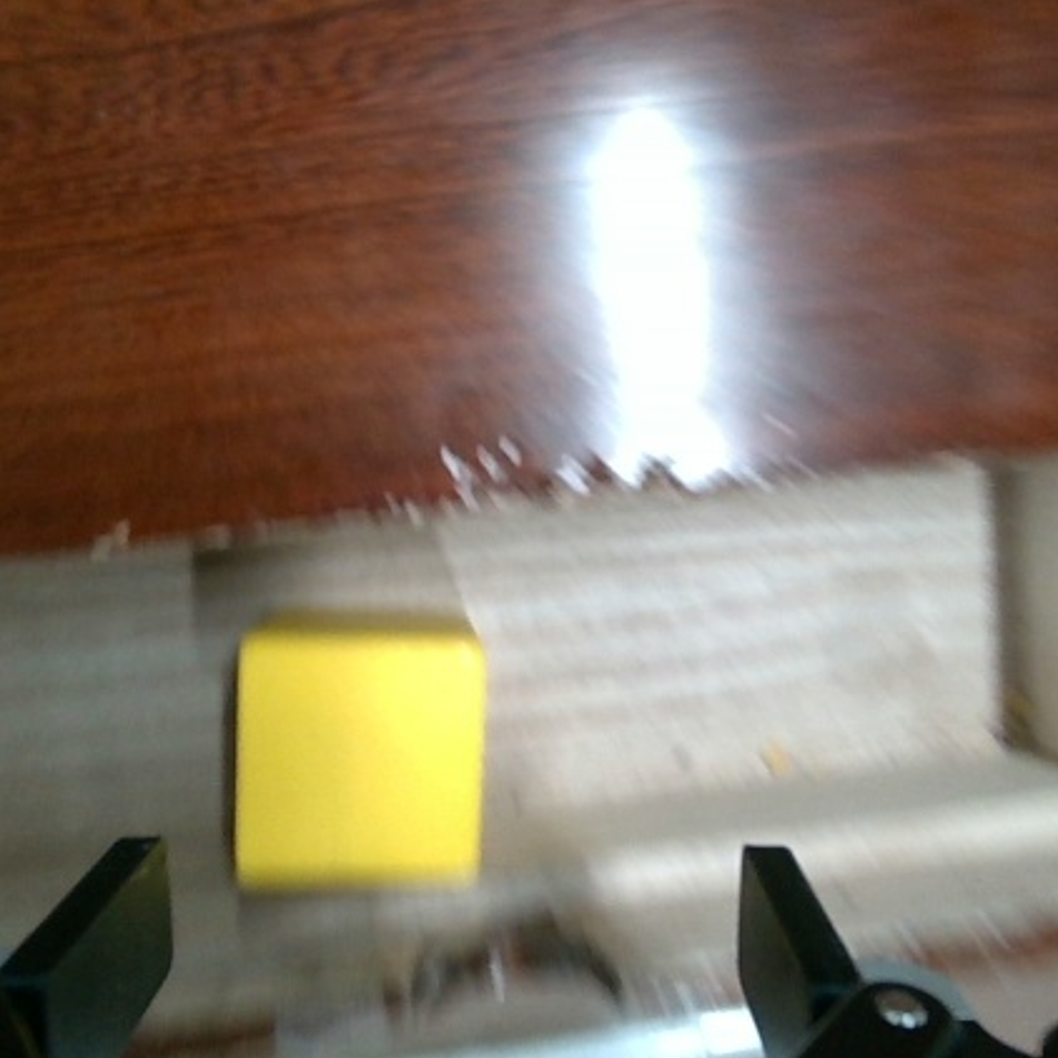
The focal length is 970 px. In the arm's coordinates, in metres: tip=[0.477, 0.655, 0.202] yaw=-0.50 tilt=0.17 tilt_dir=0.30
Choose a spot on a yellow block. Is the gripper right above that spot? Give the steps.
Yellow block: pixel (357, 705)
Where the gripper would land: (451, 796)
Error right in the image: about -0.020 m
Error up in the image: about 0.020 m
Image right, in the arm's axes = (cos(yaw), sin(yaw)) = (cos(-0.50), sin(-0.50)) = (0.878, -0.479)
Image up, in the arm's axes = (-sin(yaw), cos(yaw)) = (0.479, 0.878)
Move = error right * image right + error up * image up = -0.020 * (0.878, -0.479) + 0.020 * (0.479, 0.878) = (-0.008, 0.027) m
Goal = tip + move = (0.477, 0.655) + (-0.008, 0.027) = (0.469, 0.682) m
Distance to move = sqrt((-0.008)^2 + 0.027^2) = 0.028 m
Lined up (within 0.02 m)? 0.028 >= 0.02, so no
